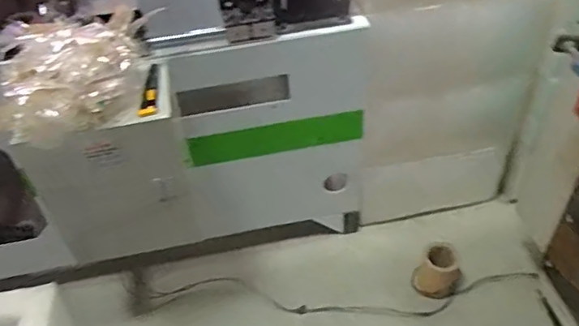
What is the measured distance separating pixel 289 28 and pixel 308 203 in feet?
1.897

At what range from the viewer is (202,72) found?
4.106 ft

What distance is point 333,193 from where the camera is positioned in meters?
1.616

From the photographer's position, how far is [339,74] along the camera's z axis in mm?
1325

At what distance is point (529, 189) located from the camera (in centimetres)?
168.9

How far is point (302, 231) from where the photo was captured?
174.3cm

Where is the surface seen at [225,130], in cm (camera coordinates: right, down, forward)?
(-16.1, -8.1, 139.0)

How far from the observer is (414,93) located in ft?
4.667

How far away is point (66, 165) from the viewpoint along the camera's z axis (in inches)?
48.86

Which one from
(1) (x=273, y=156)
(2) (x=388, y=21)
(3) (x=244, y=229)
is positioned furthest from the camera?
(3) (x=244, y=229)

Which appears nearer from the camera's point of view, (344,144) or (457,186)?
(344,144)

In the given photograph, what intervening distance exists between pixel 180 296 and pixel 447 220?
853 millimetres

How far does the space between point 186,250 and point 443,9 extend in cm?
100.5

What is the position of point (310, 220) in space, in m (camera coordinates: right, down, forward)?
(0.066, 0.176, 1.694)

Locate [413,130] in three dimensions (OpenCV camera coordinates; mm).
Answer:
(340, -88, 1513)

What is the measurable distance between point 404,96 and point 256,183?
461mm

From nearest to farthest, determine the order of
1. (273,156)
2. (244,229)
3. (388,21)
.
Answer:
(388,21), (273,156), (244,229)

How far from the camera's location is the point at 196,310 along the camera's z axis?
1.596 metres

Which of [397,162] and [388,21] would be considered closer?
[388,21]

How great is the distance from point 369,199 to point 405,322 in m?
0.367

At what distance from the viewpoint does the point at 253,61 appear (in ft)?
4.101

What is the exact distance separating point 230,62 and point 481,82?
2.174 feet

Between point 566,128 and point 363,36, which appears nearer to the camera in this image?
point 363,36
